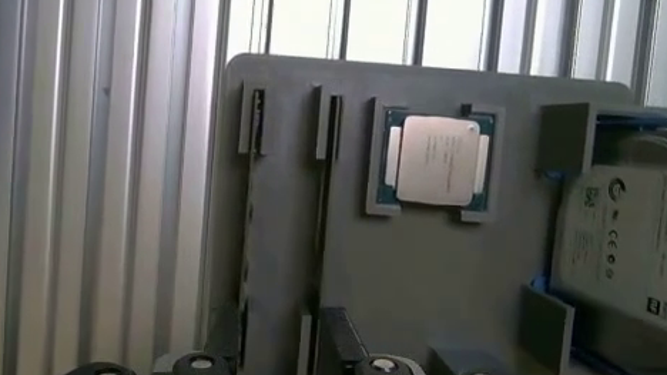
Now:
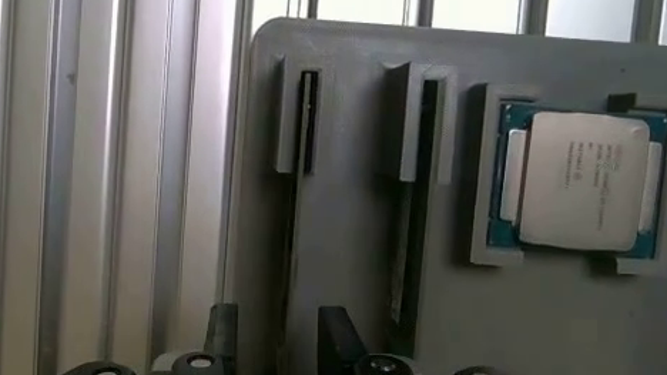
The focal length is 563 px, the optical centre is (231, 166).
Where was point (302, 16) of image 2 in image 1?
[260, 51]
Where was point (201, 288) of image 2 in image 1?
[191, 237]
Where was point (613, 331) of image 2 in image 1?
[465, 261]
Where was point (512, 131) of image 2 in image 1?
[392, 128]
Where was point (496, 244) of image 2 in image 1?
[383, 201]
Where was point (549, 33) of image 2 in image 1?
[423, 62]
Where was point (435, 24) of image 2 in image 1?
[347, 57]
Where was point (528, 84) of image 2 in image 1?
[402, 98]
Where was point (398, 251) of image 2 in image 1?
[319, 206]
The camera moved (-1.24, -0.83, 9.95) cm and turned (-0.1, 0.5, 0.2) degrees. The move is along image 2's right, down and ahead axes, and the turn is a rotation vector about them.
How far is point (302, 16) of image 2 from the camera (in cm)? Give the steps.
Same point in image 1: (260, 51)
Lens distortion: small
Without the rotation = (260, 51) rotated by (0.1, -0.5, -0.2) degrees = (255, 50)
Parallax in x = 255 - 302 = -47 px
Pixels from centre = 255 - 231 = 24 px
Depth = (focal length * move right - pixels from centre * move ahead) / parallax = (563 * (-1.24) - 24 * 9.95) / (-47) = (-698.12 - 238.8) / (-47) = -936.92 / (-47) = 19.9 cm
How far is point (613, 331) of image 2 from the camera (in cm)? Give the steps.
Same point in image 1: (465, 261)
Lens distortion: small
Without the rotation = (465, 261) rotated by (0.1, -0.5, -0.2) degrees = (460, 259)
Parallax in x = 460 - 613 = -153 px
Pixels from centre = 460 - 231 = 229 px
Depth = (focal length * move right - pixels from centre * move ahead) / parallax = (563 * (-1.24) - 229 * 9.95) / (-153) = (-698.12 - 2278.55) / (-153) = -2976.67 / (-153) = 19.5 cm
